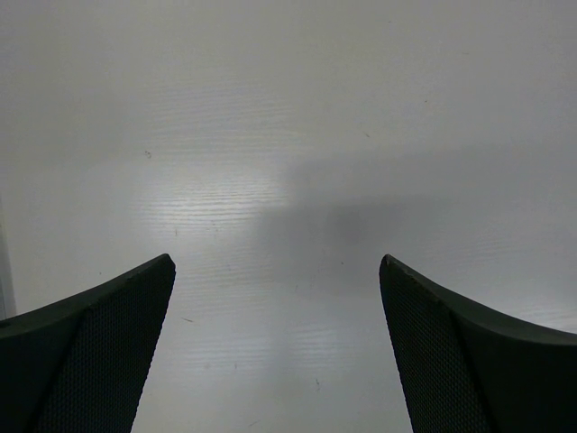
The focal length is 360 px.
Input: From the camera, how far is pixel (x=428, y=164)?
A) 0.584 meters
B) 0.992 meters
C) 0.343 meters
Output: C
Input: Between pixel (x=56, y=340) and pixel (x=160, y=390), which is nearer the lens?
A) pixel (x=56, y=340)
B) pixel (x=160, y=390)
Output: A
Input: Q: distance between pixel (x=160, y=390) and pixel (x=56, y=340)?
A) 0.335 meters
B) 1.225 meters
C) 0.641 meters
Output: A
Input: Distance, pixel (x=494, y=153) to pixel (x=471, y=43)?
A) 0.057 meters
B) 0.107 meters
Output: B
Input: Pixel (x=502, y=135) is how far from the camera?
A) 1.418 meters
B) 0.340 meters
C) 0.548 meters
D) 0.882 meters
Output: B
